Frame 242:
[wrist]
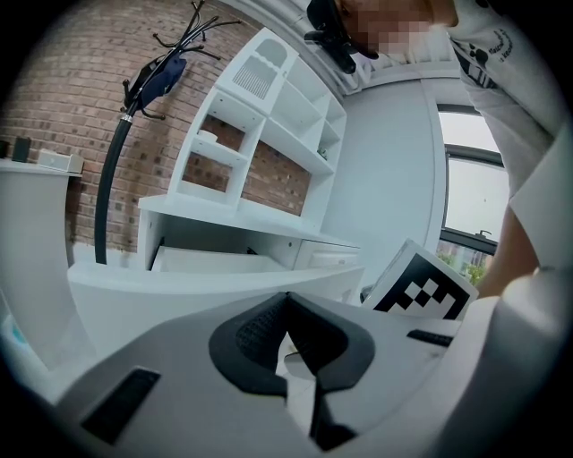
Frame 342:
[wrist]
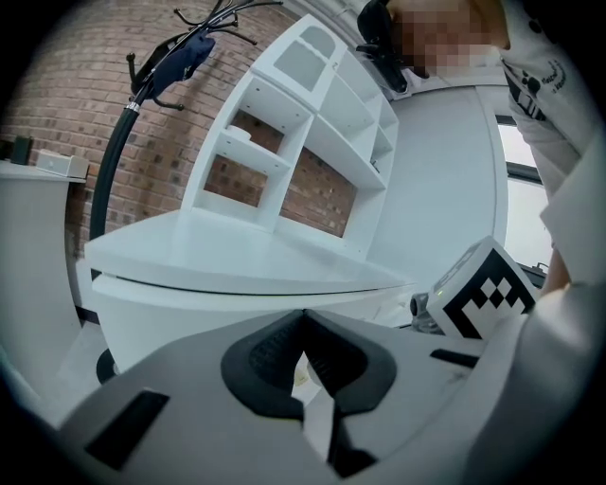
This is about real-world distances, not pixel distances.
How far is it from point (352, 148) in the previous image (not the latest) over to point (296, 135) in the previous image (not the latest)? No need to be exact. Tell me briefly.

I get 0.7 m.

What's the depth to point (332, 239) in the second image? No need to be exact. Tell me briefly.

Roughly 1.0 m from the viewpoint.

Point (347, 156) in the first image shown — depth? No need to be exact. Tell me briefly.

Maybe 1.3 m.

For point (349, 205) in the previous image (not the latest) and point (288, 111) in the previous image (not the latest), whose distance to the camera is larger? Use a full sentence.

Point (349, 205) in the previous image (not the latest) is more distant.

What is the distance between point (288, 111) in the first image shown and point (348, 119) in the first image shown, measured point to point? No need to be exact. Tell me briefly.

Close to 1.0 m.

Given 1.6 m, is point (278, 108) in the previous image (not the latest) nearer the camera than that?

Yep.

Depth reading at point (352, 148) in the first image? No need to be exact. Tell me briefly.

I'd estimate 1.3 m.

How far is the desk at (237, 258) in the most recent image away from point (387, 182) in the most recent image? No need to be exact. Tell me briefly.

It's about 1.1 m.

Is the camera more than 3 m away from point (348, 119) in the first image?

Nope.

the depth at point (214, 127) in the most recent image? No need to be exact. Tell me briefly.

Its depth is about 0.3 m.

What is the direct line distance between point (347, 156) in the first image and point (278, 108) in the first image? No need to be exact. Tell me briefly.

Straight line: 0.9 m.

